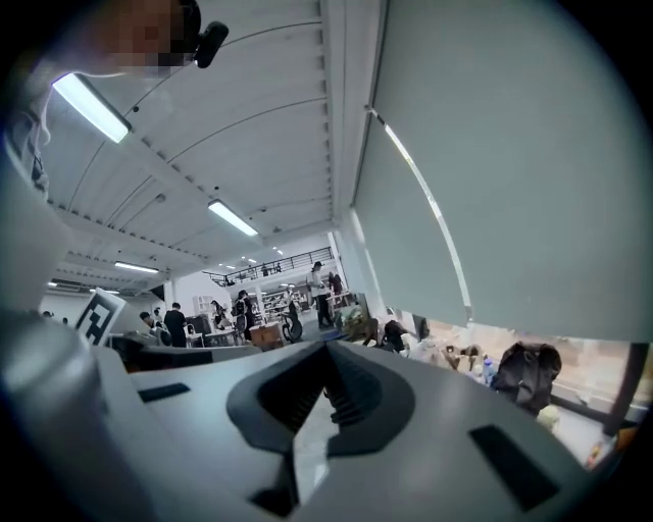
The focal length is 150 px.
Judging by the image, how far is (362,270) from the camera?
2.530m

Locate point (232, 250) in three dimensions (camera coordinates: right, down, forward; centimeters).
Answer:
(-235.0, -33.7, 347.4)

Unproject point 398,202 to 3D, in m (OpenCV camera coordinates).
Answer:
(0.610, -0.524, 1.193)

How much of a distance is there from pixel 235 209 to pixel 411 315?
2904 mm

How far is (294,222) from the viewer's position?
10.652ft

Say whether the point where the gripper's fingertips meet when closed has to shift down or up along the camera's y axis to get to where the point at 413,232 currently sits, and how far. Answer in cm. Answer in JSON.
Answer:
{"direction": "up", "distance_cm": 29.6}

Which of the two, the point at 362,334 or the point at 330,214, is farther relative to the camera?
the point at 330,214

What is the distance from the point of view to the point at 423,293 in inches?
44.77

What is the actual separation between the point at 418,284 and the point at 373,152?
1319mm

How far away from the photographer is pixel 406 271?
1372 mm

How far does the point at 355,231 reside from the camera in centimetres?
264.2

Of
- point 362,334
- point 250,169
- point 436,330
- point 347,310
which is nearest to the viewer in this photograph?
point 436,330

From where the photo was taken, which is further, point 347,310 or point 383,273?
point 347,310

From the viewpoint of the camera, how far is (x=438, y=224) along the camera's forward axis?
2.670 feet

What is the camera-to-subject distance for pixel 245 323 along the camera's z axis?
11.466ft

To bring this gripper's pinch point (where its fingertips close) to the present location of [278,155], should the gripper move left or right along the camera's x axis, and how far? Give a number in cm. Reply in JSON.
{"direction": "left", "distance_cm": 57.6}

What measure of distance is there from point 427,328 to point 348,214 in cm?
217.3

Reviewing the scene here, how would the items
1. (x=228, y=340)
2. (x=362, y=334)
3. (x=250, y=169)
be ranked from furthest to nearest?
(x=228, y=340) > (x=362, y=334) > (x=250, y=169)

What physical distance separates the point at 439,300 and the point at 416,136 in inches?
43.25

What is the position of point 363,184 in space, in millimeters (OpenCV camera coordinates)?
(478, -1035, 1837)

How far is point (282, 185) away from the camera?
208.4cm

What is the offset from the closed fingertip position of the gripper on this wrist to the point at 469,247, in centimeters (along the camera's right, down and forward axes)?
(73.0, -13.7, 50.6)

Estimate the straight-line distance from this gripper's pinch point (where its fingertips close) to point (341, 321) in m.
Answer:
2.481

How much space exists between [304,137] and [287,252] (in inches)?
146.96

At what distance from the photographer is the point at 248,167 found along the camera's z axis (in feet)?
5.215

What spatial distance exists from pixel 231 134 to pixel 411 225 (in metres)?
1.892

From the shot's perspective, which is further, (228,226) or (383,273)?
(228,226)
